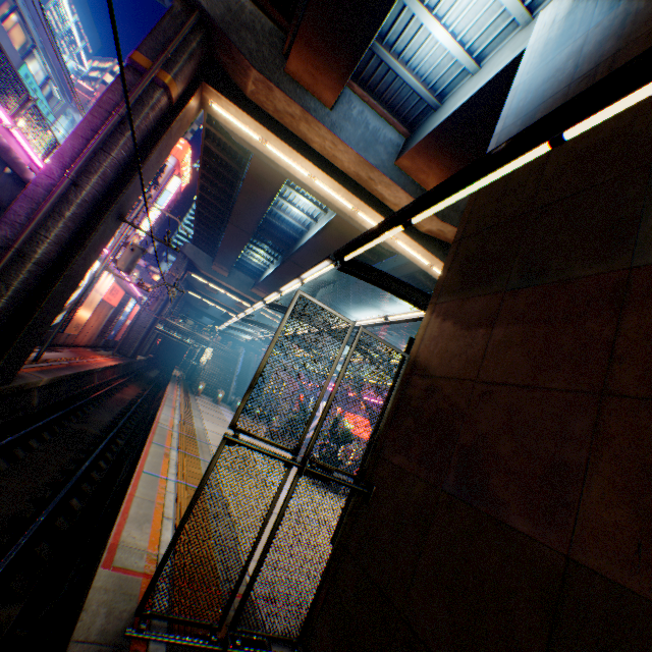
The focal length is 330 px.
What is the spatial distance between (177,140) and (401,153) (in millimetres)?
9029

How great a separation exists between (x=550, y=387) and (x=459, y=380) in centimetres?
130

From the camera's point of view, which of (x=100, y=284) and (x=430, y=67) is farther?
(x=100, y=284)

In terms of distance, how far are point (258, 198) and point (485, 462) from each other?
2082 cm

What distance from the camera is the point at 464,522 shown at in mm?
3762

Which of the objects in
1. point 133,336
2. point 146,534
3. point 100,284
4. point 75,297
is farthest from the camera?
point 133,336

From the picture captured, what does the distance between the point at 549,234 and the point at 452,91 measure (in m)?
10.1

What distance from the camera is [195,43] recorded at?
1133 centimetres

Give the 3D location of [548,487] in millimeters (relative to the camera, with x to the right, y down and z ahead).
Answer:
(2195, 1592, 3215)

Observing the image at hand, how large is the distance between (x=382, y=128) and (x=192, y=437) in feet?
51.3

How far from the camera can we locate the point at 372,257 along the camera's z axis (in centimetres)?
2511

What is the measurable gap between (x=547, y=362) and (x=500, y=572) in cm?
228

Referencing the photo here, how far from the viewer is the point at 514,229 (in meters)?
5.43

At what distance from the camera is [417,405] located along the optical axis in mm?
5363

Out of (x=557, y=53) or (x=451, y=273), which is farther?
(x=557, y=53)

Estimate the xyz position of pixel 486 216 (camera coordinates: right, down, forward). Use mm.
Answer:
(3095, -2113, 6289)

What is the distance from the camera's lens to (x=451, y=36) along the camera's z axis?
403 inches

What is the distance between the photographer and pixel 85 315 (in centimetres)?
2061

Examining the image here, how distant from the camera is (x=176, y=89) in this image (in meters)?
11.3

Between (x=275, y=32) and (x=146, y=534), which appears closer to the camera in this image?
(x=146, y=534)

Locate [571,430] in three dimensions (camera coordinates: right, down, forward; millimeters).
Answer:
(2473, 1054, 3291)

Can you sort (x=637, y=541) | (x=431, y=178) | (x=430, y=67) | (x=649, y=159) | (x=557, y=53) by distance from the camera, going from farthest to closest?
1. (x=431, y=178)
2. (x=430, y=67)
3. (x=557, y=53)
4. (x=649, y=159)
5. (x=637, y=541)

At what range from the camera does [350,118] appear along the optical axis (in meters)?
13.1
